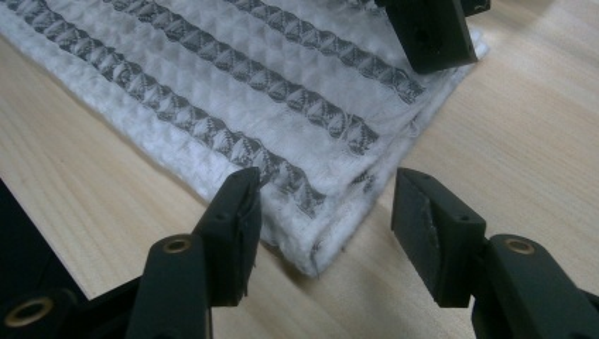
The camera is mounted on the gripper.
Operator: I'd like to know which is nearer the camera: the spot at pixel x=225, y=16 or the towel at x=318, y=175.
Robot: towel at x=318, y=175
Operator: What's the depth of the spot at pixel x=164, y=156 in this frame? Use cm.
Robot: 12.5
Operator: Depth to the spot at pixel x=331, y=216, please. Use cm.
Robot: 10.9
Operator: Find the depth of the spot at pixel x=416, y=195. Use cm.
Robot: 8.2
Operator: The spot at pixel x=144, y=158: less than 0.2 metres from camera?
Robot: yes
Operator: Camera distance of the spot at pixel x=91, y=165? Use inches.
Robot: 5.1
